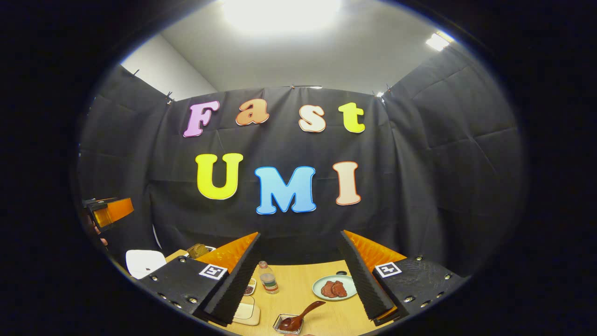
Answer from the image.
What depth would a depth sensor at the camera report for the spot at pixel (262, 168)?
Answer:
85.3cm.
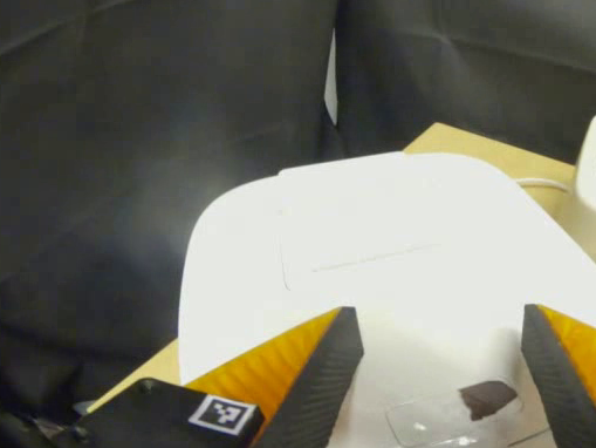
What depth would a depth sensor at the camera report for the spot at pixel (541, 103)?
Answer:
58.3cm.
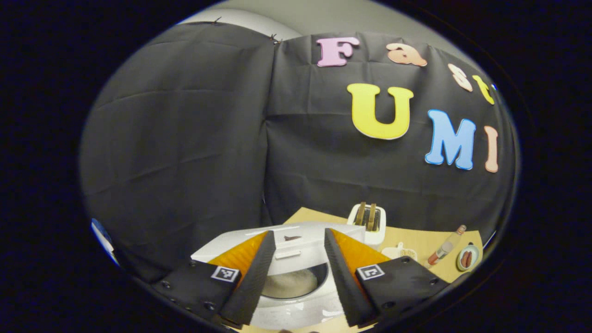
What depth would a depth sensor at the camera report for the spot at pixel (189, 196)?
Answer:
62.9cm.
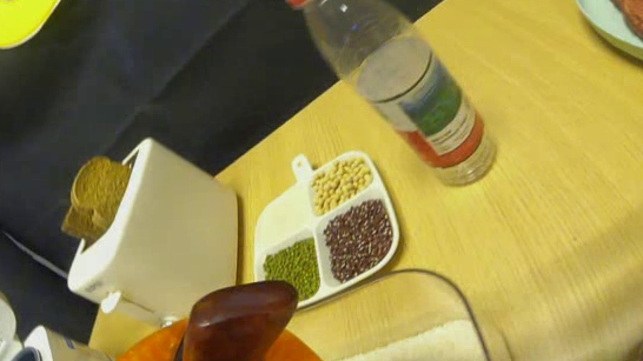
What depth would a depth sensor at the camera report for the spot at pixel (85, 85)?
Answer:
56.3cm.
